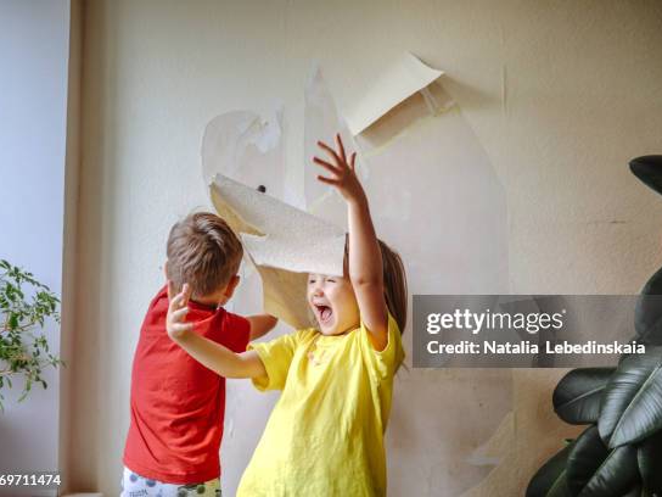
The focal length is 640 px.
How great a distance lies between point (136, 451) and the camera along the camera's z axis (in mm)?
1496

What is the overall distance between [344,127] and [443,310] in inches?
22.8

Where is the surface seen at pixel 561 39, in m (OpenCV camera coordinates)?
(0.65, -0.59, 1.80)

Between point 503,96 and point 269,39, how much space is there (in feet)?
2.25

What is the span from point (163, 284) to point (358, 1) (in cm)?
98

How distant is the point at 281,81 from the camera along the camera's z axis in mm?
1840

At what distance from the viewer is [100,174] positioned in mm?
1869

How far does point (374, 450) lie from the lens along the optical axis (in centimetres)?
134

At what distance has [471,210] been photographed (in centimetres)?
177

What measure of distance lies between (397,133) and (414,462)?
2.95 ft

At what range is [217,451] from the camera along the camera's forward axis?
1.50 metres

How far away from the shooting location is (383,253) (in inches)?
59.8

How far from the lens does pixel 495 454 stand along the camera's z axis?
1719 millimetres

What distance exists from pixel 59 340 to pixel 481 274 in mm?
1169

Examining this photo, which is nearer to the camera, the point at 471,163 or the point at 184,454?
the point at 184,454

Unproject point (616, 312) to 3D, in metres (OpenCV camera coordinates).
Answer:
(0.78, 0.17, 1.74)

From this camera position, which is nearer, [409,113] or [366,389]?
[366,389]

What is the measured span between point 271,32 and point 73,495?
1406 mm

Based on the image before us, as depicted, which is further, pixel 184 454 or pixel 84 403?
pixel 84 403

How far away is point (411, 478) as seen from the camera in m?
1.72

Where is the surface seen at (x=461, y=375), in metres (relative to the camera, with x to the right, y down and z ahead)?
(0.35, 0.34, 1.74)
